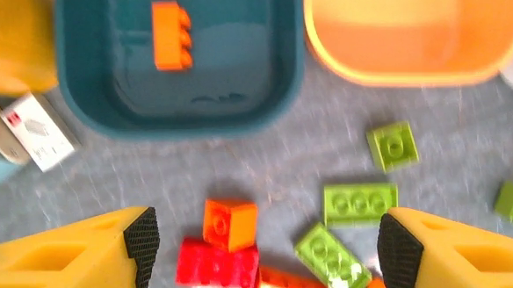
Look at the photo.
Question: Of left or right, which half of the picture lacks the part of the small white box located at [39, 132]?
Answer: Right

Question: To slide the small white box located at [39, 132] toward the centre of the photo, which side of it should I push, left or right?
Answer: Left

